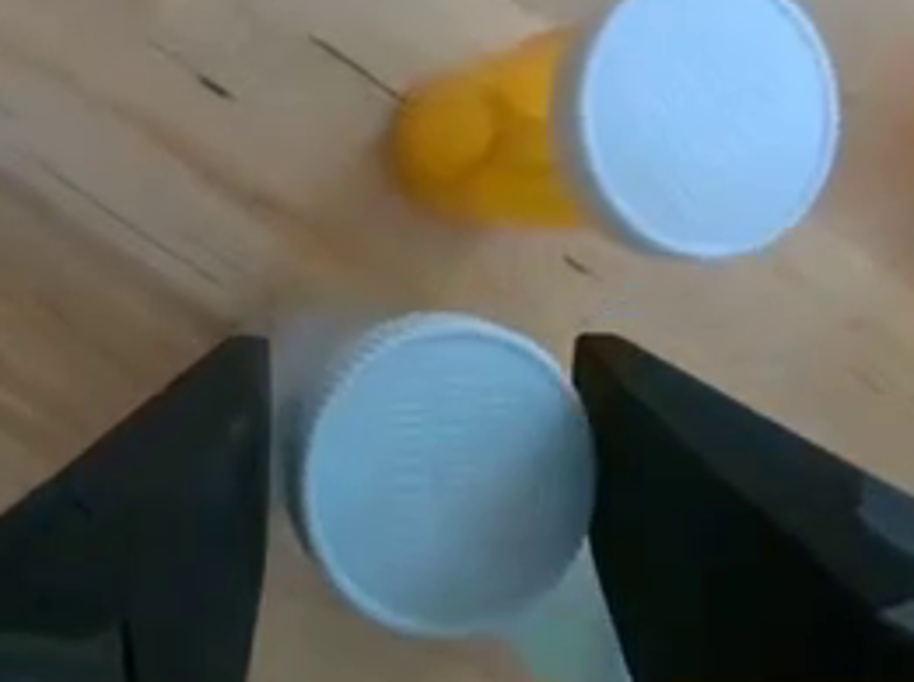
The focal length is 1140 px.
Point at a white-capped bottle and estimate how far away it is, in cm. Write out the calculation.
Location: (439, 470)
Edges: (341, 591), (588, 539)
Span in pixels = sqrt((588 - 341)**2 + (591 - 539)**2) = 252 px
True span ~ 2.1 cm
Distance = focal length * true span / span in pixels = 1140 * 2.1 / 252 = 9.5 cm
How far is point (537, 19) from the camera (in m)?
0.161
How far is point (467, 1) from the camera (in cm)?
15.9
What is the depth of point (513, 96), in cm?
12.6
